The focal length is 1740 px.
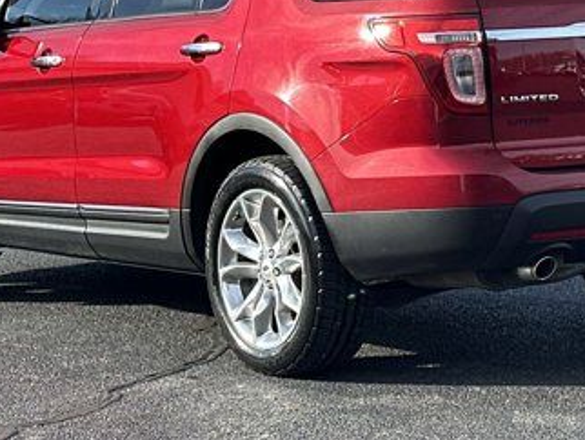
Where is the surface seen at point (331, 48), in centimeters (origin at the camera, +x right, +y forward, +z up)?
(13, 572, 57)

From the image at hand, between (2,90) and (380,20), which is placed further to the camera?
(2,90)

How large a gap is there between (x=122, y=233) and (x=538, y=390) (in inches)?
71.2

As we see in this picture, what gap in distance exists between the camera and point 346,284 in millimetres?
5890

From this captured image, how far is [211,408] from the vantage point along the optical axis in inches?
232

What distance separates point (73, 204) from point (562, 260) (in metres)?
2.28

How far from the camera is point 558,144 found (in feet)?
18.2

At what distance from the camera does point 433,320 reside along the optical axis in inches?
282

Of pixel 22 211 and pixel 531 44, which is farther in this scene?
pixel 22 211

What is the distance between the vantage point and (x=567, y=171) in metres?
5.55

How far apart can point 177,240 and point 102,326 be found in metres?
0.94

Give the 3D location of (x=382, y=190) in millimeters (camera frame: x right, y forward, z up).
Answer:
(289, 5584, 96)

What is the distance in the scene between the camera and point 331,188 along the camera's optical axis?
573 centimetres

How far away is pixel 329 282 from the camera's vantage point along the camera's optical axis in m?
5.86

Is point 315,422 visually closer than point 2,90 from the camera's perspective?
Yes

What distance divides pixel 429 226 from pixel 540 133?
1.54ft

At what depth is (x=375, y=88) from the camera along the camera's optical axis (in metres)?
5.57

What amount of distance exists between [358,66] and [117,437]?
1418 mm

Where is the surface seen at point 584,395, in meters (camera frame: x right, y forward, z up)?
(0.98, 5.85, -0.59)

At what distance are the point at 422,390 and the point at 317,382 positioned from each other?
0.38 meters

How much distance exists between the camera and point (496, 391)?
5953 mm
